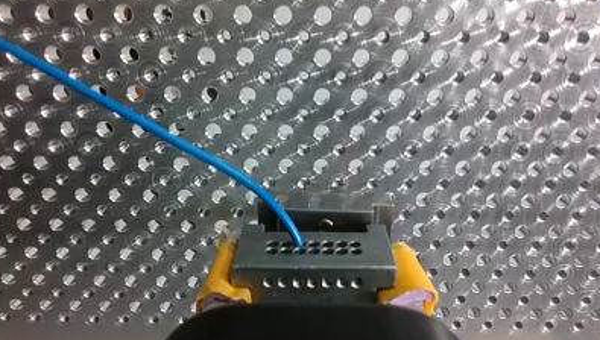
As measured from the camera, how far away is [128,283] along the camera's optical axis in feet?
0.969

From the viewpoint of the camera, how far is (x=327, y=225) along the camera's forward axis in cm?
14.3

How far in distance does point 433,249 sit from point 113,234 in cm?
19.6

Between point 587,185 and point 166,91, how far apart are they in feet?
0.790

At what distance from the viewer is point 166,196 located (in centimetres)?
27.0

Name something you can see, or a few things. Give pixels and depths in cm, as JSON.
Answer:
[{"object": "connector", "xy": [312, 255], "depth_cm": 12.9}]

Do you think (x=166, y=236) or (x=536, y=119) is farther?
(x=166, y=236)

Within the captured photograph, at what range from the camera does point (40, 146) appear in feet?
0.861

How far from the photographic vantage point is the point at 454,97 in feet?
0.800

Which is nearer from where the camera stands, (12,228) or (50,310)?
(12,228)

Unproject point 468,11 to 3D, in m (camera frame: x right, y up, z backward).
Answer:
(0.083, 0.078, -0.229)

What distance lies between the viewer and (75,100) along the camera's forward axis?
25.2cm

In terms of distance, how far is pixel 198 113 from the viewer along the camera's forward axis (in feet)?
0.833

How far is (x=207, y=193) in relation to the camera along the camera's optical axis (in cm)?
26.9

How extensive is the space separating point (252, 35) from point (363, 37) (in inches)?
2.22

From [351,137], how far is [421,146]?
0.129ft

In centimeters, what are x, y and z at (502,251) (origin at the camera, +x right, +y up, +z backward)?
(12.3, -4.9, -27.5)
